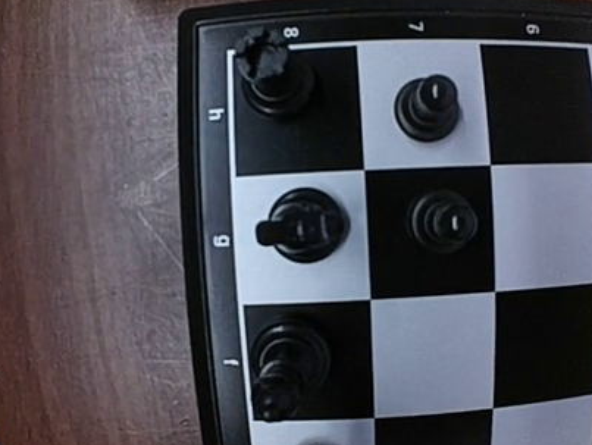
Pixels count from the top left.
Out of point <406, 241> and point <49, 8>, closest to the camera is point <406, 241>.
Measured from the camera, point <500, 269> is 11.6 cm away.
Point <354, 279> lies at roughly 12.0 cm from the camera.
The real-world distance between point <49, 8> and point <488, 266> is approximately 15.7 cm.
Measured from the camera, point <204, 426> is 12.6 cm away.
As the crow flies, point <500, 269> to point <406, 241> is 2.5 cm.
